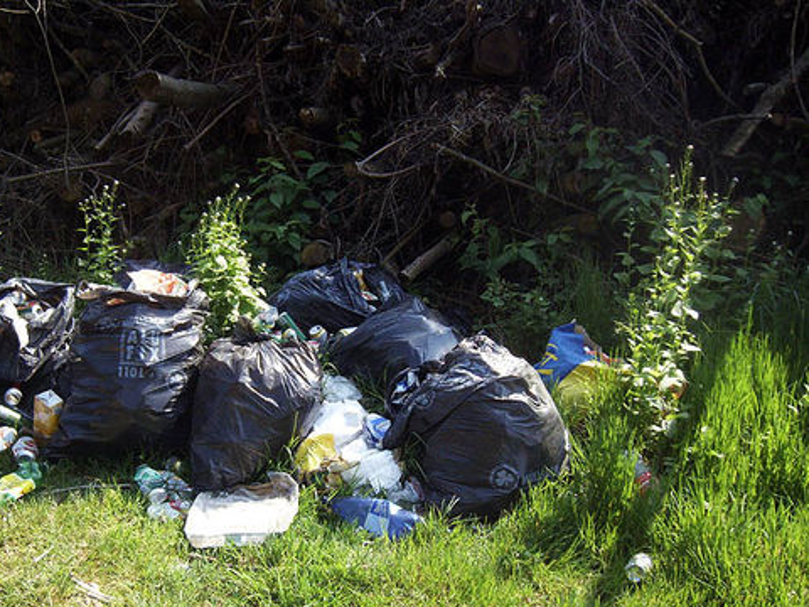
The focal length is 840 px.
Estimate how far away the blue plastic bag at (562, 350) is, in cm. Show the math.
Edge pixels: (535, 368), (588, 335)
True size ≈ 27.7 cm
Apparent size = √((588 − 535)² + (368 − 335)²) = 62 px
Distance = focal length × true size ÷ apparent size = 840 × 27.7 ÷ 62 = 375.3 cm
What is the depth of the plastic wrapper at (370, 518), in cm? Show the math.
Edge pixels: (336, 498), (411, 532)
True size ≈ 30.3 cm
Apparent size = √((411 − 336)² + (532 − 498)²) = 82 px
Distance = focal length × true size ÷ apparent size = 840 × 30.3 ÷ 82 = 310.4 cm
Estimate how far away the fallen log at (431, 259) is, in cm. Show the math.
Edge pixels: (401, 279), (459, 235)
True size ≈ 40.4 cm
Apparent size = √((459 − 401)² + (279 − 235)²) = 73 px
Distance = focal length × true size ÷ apparent size = 840 × 40.4 ÷ 73 = 464.9 cm
